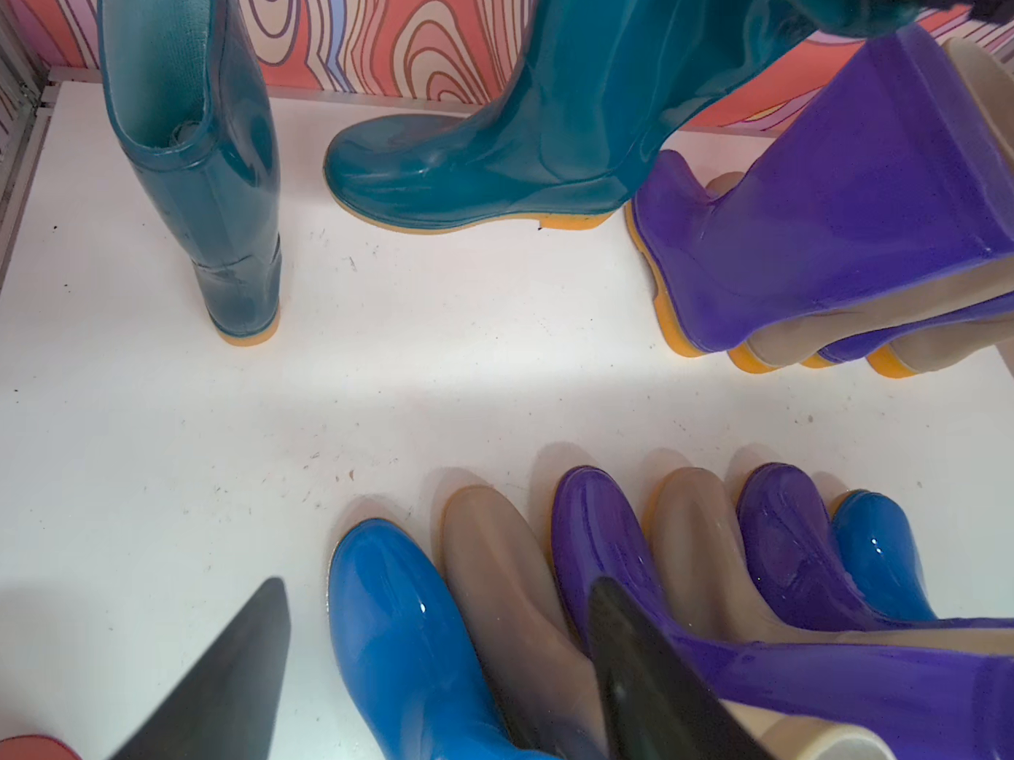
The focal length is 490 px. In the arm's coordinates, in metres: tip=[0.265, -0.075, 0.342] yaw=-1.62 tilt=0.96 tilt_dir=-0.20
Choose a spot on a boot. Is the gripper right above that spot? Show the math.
Boot: at (189, 183)
Going straight down, the gripper lands at: (356, 599)
Error right in the image ~ -0.097 m
Error up in the image ~ 0.157 m
Image right, in the arm's axes = (cos(yaw), sin(yaw)) = (cos(-1.62), sin(-1.62)) = (-0.049, -0.999)
Image up, in the arm's axes = (-sin(yaw), cos(yaw)) = (0.999, -0.049)
Move = error right * image right + error up * image up = -0.097 * (-0.049, -0.999) + 0.157 * (0.999, -0.049) = (0.162, 0.089) m
New position = tip + move = (0.265, -0.075) + (0.162, 0.089) = (0.427, 0.014) m
Distance to move = sqrt(0.162**2 + 0.089**2) = 0.185 m
Lined up (within 0.02 m)? 0.185 >= 0.02, so no
